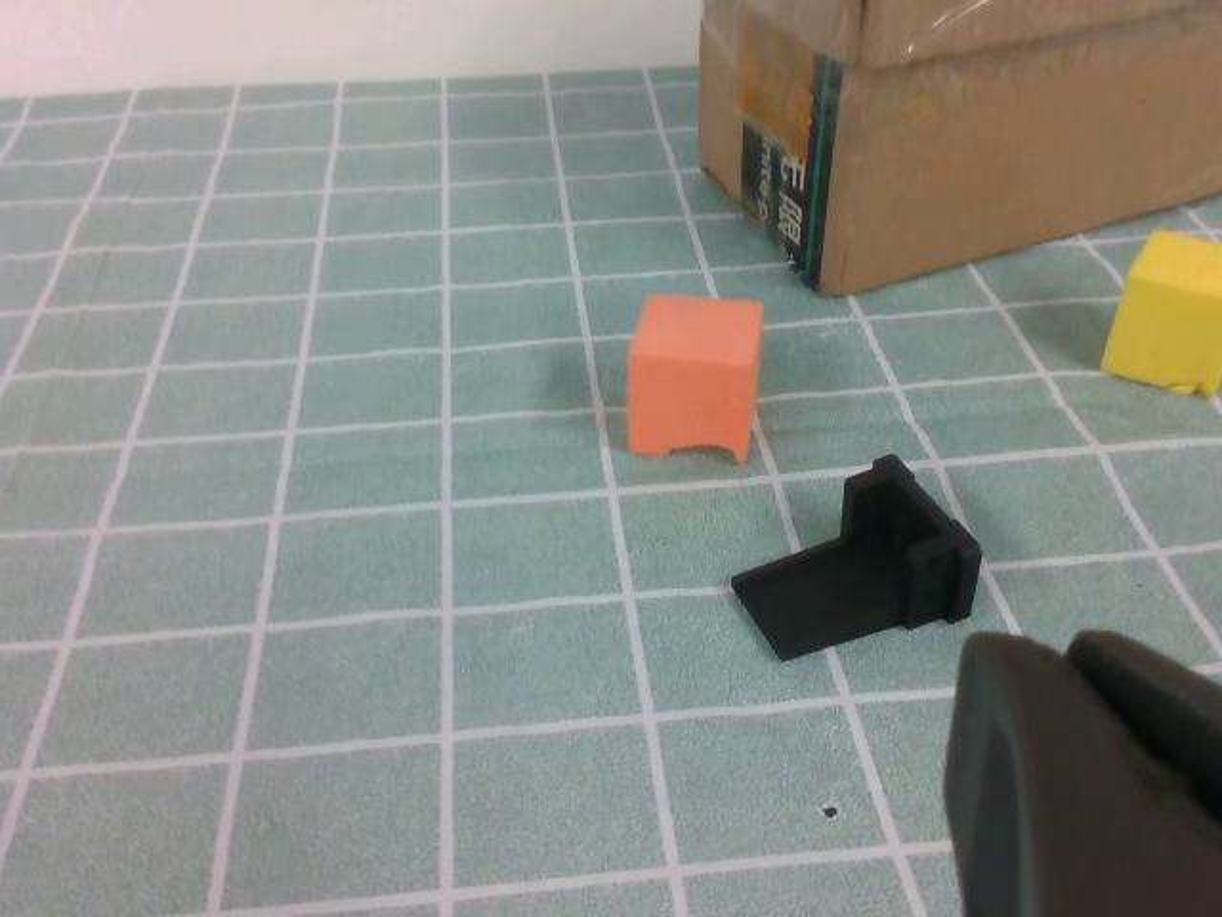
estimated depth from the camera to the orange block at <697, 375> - 32.9 cm
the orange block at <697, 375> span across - 3.8 cm
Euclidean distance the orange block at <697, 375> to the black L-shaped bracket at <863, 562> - 7.0 cm
